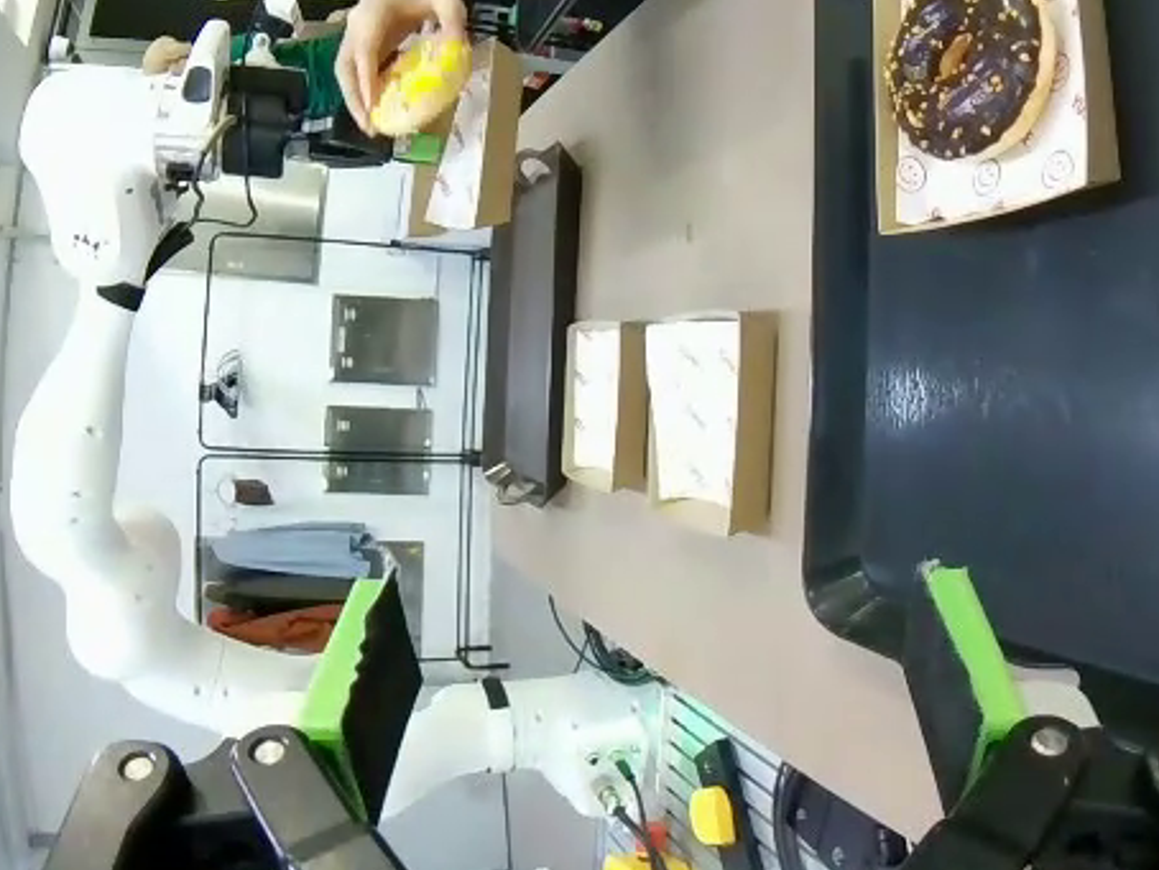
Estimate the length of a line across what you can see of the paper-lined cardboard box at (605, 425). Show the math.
Real span: about 14.7 cm
Endpoints: (605, 322), (605, 491)
Span in pixels = 491 - 322 = 169 px
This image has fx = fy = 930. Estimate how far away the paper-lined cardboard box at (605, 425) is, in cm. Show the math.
Distance from the camera = focal length * real span / span in pixels = 930 * 14.7 / 169 = 80.9 cm
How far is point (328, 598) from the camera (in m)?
3.825
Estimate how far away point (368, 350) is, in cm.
411.2
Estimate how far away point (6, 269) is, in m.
3.434
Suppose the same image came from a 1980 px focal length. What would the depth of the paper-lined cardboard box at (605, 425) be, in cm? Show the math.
Distance from the camera = focal length * real span / span in pixels = 1980 * 14.7 / 169 = 172.2 cm
